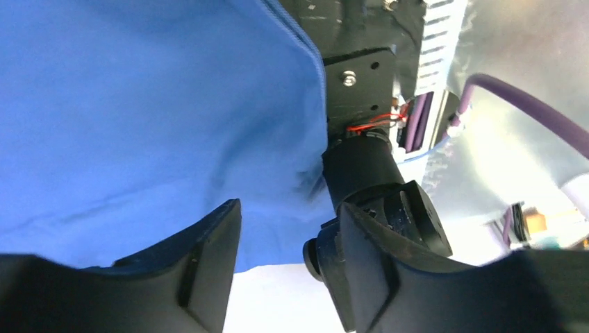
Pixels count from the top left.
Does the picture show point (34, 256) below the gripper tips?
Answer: Yes.
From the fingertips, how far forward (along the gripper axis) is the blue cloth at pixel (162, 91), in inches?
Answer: 3.5 in.
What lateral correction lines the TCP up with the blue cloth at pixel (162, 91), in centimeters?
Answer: 8.7 cm left.
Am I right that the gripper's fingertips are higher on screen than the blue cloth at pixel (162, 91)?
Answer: No.
